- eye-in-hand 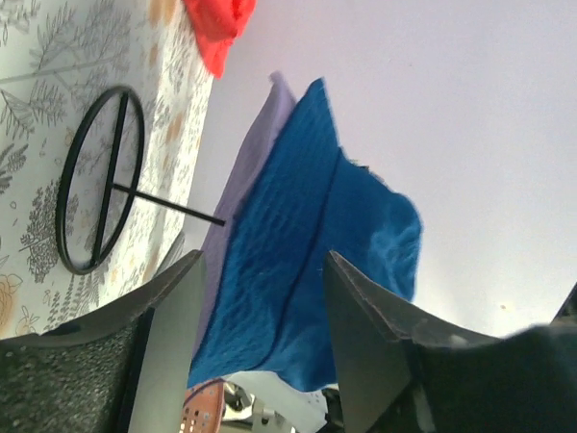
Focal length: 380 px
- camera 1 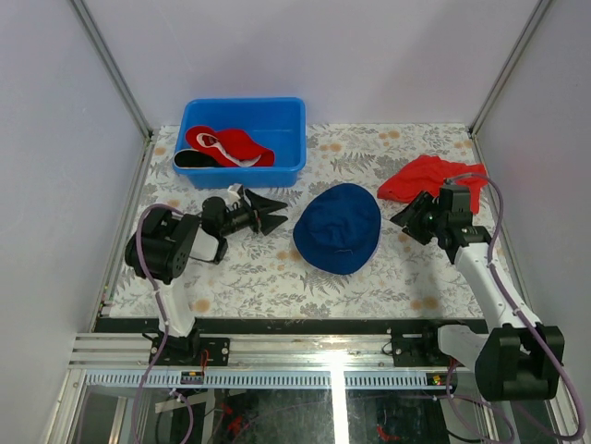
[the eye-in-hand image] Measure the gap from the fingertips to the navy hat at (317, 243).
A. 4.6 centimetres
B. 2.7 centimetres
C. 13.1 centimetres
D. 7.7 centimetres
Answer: D
